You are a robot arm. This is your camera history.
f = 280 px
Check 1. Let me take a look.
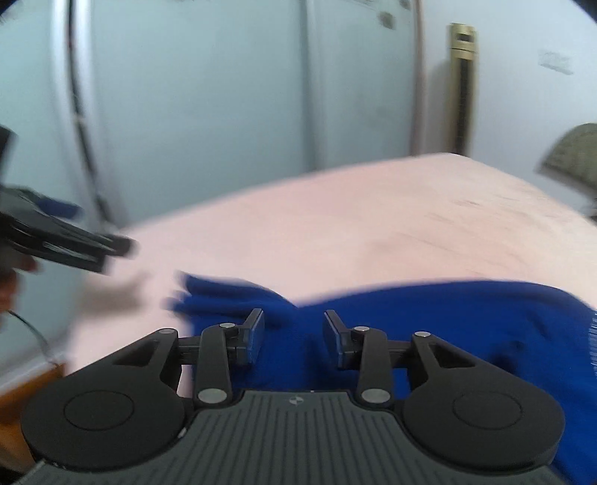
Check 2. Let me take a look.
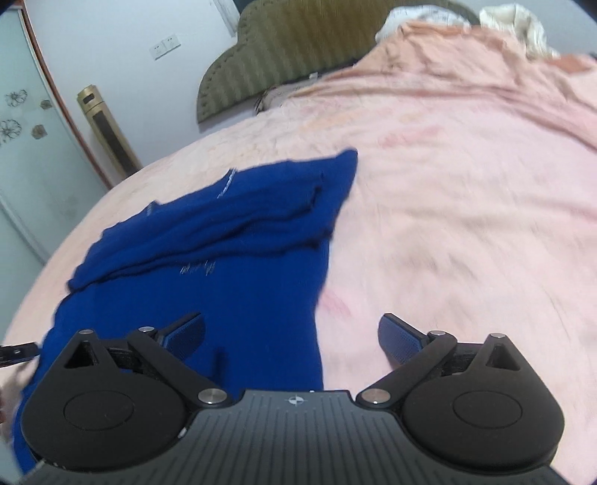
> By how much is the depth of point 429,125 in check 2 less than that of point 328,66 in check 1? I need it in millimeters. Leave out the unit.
517
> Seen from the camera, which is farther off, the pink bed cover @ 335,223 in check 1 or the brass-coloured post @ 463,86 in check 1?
brass-coloured post
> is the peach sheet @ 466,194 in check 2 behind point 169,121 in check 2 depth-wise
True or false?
False
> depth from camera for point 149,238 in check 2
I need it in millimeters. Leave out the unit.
335
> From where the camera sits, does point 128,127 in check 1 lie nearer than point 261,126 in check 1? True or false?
True
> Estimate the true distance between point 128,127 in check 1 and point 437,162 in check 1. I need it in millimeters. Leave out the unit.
787
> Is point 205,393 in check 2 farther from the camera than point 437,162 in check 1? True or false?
False
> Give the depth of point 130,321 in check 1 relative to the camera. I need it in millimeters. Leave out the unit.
259
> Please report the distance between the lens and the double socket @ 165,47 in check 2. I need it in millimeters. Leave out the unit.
1119
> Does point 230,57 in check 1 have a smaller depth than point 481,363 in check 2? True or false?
False
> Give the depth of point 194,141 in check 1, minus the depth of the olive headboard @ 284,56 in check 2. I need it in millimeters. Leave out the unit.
-565
